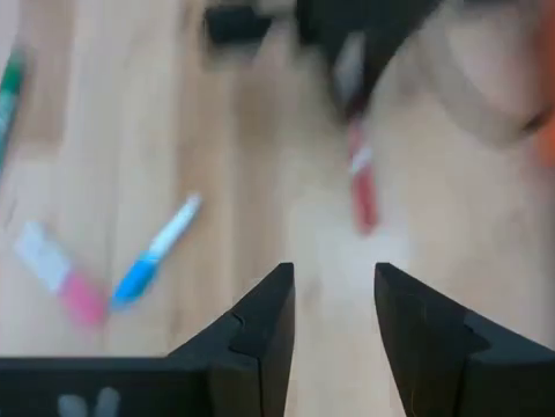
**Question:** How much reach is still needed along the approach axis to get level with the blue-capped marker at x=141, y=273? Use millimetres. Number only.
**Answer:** 135

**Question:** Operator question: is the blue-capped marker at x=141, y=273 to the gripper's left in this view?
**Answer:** Yes

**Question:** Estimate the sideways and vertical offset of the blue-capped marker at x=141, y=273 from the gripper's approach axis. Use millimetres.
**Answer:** 121 to the left / 78 down

